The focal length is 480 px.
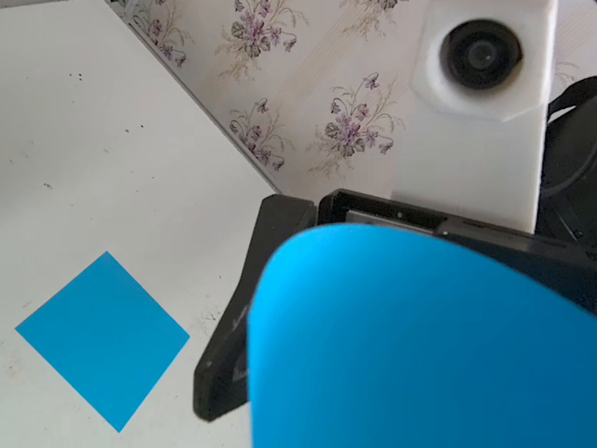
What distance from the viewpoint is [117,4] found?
2.403 feet

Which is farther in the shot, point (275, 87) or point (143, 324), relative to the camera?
point (275, 87)

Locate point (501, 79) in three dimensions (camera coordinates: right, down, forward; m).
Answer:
(0.058, -0.039, 0.144)

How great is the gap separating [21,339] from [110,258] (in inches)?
4.64

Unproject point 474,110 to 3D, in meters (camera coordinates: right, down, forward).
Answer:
(0.052, -0.032, 0.150)

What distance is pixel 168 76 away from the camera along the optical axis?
2.342ft

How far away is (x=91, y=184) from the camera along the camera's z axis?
0.52m

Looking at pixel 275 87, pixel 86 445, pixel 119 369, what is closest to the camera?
pixel 86 445

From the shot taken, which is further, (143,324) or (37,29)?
(37,29)

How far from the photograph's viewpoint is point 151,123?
2.081ft

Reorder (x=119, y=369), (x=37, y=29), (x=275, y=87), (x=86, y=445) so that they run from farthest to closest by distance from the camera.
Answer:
(x=275, y=87) → (x=37, y=29) → (x=119, y=369) → (x=86, y=445)

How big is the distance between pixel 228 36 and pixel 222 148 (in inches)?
7.71

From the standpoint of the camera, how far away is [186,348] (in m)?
0.49

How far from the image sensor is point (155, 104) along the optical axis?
66.2 cm

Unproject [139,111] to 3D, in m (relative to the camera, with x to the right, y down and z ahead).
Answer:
(-0.213, -0.140, 0.629)

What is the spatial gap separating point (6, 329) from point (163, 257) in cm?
17.7

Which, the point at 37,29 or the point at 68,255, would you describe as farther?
the point at 37,29

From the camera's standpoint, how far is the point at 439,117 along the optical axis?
16.0cm

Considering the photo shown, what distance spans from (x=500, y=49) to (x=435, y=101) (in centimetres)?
2.2

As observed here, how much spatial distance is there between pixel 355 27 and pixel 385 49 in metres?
0.05

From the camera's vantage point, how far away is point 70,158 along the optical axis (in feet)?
1.68

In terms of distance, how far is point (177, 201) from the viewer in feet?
1.94

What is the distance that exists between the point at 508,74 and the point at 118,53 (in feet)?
2.10
